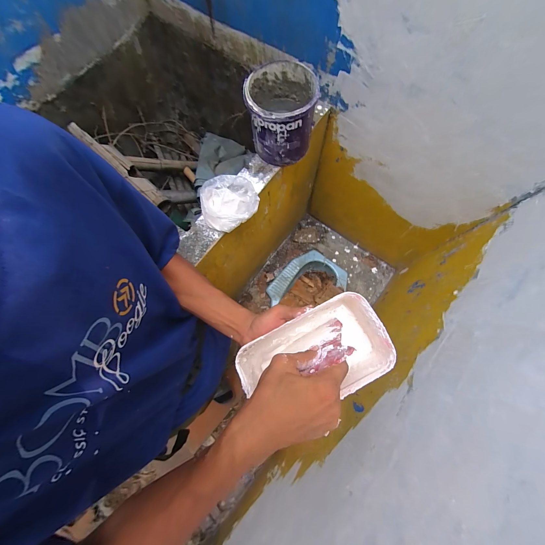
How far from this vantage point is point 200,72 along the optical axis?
1.097 meters

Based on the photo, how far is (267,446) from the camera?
0.228 m

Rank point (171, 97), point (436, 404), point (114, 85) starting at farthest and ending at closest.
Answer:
point (171, 97)
point (114, 85)
point (436, 404)

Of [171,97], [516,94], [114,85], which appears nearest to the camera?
[516,94]

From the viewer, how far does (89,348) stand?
0.775ft

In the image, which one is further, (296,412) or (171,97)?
(171,97)

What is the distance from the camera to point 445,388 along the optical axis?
49.5cm

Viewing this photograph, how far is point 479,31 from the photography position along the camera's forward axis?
493 millimetres

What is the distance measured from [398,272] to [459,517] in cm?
116.7

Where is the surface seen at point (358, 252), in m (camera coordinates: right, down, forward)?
(0.495, -0.116, 1.430)

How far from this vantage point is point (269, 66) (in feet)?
2.130

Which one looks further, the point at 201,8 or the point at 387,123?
the point at 201,8

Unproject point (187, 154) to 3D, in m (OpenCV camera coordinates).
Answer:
(-0.475, -0.661, 1.400)

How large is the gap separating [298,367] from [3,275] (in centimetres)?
25.4

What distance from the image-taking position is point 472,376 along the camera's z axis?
0.454 metres

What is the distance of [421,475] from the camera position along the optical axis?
416mm

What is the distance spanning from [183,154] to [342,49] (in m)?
0.990

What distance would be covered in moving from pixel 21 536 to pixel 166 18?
4.549ft

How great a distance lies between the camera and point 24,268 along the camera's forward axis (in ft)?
0.596

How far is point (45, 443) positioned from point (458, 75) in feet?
3.070

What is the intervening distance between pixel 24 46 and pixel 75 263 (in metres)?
1.038

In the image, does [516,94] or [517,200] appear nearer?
[516,94]

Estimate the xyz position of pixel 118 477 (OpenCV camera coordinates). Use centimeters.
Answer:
(-19.0, 25.1, 30.6)
